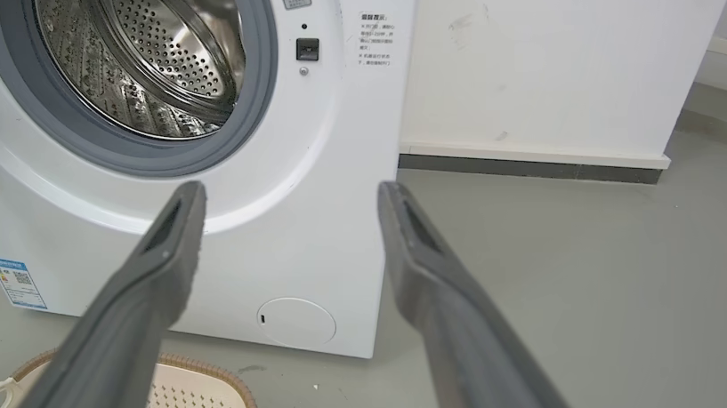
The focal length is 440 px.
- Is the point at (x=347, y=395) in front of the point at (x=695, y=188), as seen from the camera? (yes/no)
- yes
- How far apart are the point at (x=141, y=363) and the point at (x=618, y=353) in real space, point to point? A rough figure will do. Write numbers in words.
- eight hundred forty millimetres
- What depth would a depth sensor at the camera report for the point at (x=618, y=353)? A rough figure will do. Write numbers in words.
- seven hundred sixty-seven millimetres
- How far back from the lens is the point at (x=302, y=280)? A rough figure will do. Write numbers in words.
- five hundred eighty-two millimetres
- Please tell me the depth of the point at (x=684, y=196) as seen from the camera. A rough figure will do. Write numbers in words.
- one thousand one hundred thirty-nine millimetres
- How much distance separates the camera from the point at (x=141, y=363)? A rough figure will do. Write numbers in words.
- seventy millimetres
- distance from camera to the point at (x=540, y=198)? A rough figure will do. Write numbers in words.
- one thousand ninety-five millimetres
